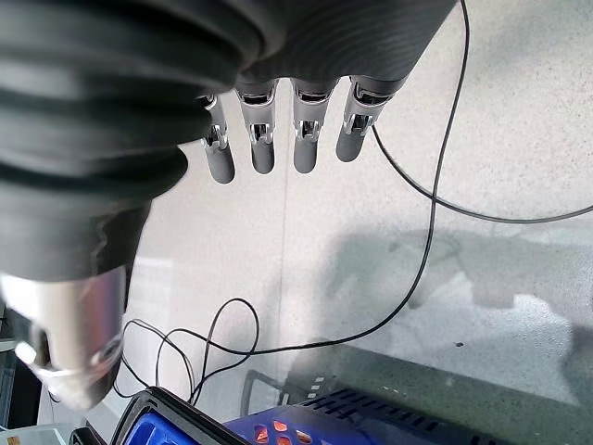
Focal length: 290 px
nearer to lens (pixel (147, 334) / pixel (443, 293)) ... pixel (443, 293)
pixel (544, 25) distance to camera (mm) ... 428
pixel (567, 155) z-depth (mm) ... 390
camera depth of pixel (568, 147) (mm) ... 391
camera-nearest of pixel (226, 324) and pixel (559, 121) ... pixel (559, 121)
